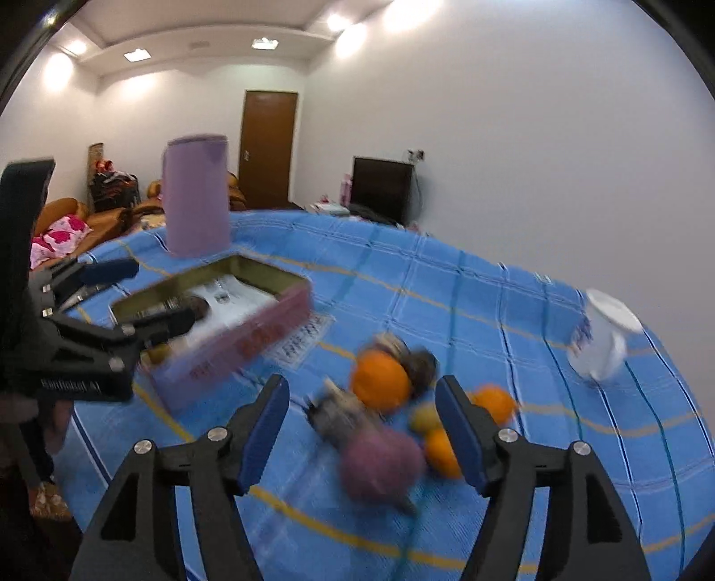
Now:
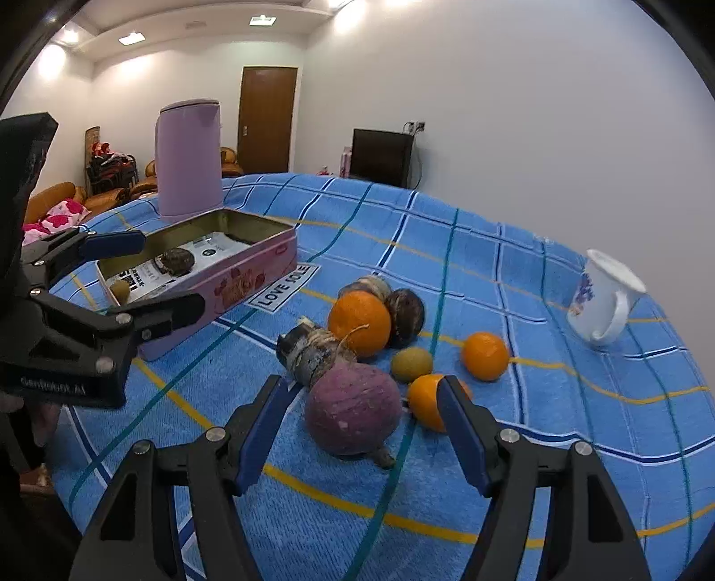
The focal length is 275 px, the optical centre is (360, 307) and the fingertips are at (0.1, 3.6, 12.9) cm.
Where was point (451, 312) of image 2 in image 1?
[460, 363]
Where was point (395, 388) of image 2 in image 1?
[415, 443]
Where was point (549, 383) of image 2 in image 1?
[550, 427]
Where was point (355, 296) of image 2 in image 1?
[375, 358]
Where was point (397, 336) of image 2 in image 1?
[414, 394]
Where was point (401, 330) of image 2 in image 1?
[417, 388]
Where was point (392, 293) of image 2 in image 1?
[408, 353]
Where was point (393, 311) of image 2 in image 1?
[411, 372]
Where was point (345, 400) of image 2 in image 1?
[371, 456]
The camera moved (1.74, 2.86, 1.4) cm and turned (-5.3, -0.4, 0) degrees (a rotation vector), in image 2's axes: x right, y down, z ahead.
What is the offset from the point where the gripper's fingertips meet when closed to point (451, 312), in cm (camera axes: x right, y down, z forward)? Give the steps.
Match in image 1: (460, 363)
Lens distortion: too large to triangulate
Depth by eye ≈ 26.2 cm
Right of the camera ≈ 8.9 cm
Down from the camera ≈ 0.5 cm
From the fingertips = (right, down, depth) − fingertips = (8.9, 0.5, 26.2) − (0.1, 3.6, 12.9) = (8.8, -3.1, 13.3) cm
Between the fingers? no
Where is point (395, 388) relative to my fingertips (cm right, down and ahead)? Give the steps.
Match in image 1: (415, 443)
Lens distortion: too large to triangulate
Depth by eye ≈ 13.2 cm
Right of the camera = (x − centre x) × depth ÷ focal length = (395 − 360) × 13.2 ÷ 275 = 1.7 cm
Down from the camera = (y − centre y) × depth ÷ focal length = (388 − 307) × 13.2 ÷ 275 = 3.9 cm
From the fingertips = (right, down, depth) − fingertips = (1.7, 3.9, 13.2) − (0.1, 3.6, 12.9) = (1.6, 0.3, 0.3) cm
Between the fingers? yes
